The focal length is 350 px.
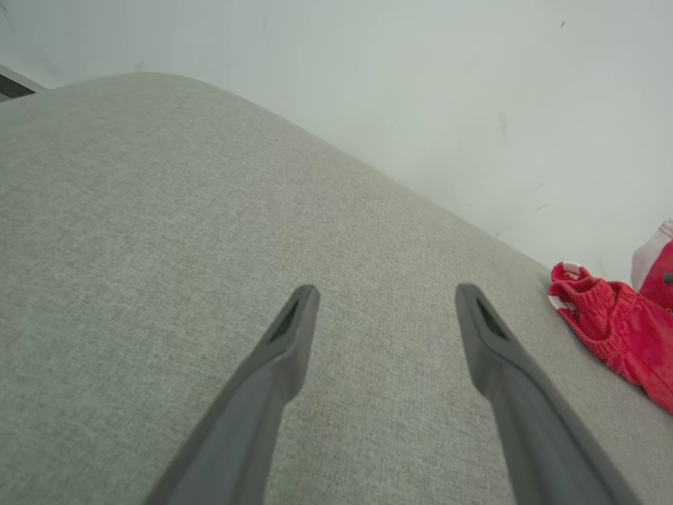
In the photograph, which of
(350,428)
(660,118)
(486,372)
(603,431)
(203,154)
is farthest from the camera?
(660,118)

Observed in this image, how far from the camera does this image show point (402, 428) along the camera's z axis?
0.166 meters

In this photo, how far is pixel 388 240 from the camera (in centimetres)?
27.5

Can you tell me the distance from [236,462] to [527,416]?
0.174 feet

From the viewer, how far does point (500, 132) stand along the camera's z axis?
1.803 ft

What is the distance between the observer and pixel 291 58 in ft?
1.884

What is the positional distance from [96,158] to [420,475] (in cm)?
25.5

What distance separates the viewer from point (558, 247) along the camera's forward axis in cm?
64.1

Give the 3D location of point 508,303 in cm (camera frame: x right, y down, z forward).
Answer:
(13.9, 4.1, 26.8)

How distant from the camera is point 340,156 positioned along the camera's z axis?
1.245ft

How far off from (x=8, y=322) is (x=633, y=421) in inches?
14.55

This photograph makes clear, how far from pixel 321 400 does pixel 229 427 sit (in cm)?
10.5

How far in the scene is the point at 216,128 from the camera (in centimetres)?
30.9

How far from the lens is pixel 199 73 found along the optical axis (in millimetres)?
631

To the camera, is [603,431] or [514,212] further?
[514,212]

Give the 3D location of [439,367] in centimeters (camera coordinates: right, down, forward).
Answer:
(6.0, 6.7, 19.7)

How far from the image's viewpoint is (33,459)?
4.58 inches

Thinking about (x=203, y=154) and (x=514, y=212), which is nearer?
(x=203, y=154)

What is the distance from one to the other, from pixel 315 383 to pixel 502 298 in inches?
7.05

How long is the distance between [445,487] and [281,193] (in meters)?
0.212

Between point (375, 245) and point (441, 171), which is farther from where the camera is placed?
point (441, 171)

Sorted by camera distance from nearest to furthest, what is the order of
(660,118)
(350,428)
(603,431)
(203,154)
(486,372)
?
(486,372)
(350,428)
(603,431)
(203,154)
(660,118)

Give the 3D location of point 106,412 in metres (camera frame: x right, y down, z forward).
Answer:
(-0.083, 0.058, 0.132)
